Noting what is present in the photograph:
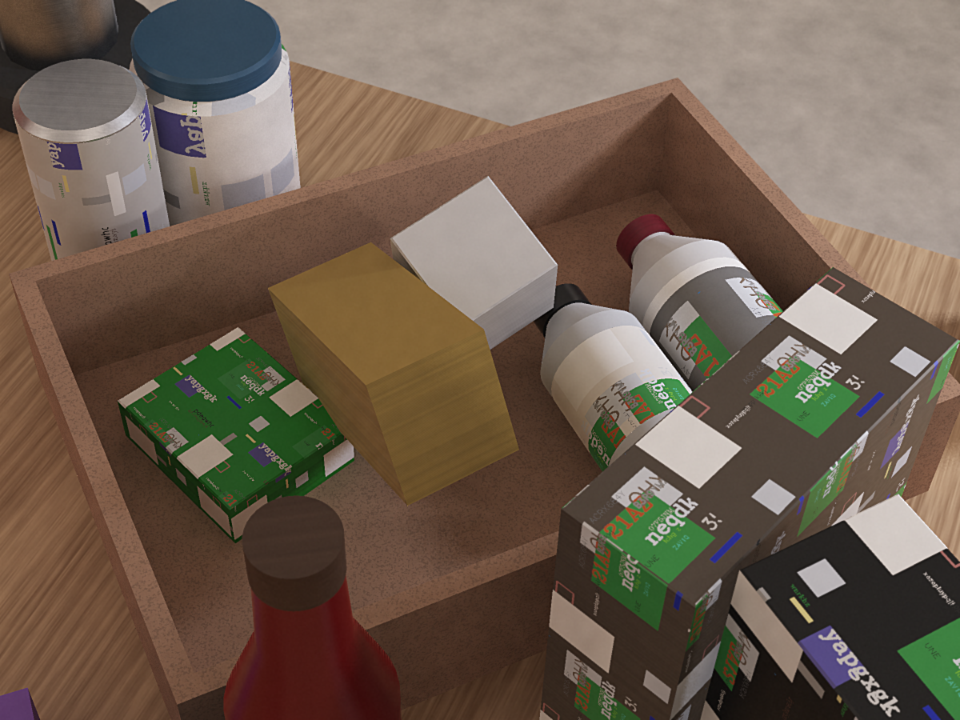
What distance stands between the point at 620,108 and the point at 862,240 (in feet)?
0.544

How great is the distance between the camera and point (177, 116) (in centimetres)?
78.9

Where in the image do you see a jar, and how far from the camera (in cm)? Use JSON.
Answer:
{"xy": [217, 105], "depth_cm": 78.7}

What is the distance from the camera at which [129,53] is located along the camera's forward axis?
3.026 feet

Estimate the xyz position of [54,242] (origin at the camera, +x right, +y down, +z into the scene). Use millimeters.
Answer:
(-225, -62, 797)

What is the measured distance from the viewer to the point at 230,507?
698 mm

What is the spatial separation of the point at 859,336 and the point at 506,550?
234 millimetres

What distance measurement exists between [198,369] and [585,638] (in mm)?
300

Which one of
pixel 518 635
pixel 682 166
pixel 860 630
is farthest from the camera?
pixel 682 166

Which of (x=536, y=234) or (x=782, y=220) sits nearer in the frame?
(x=782, y=220)

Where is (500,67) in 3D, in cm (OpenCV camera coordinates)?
(2.7, -39.3, 202.5)

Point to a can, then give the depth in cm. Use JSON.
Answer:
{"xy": [90, 155], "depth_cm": 74.4}

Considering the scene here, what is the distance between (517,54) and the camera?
204.5 cm

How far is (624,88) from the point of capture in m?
2.001

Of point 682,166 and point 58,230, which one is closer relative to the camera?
point 58,230

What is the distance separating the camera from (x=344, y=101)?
95.1 cm

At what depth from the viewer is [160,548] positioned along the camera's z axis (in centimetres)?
71.5

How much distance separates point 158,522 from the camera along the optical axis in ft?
2.381

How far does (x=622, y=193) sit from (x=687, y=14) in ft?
4.293
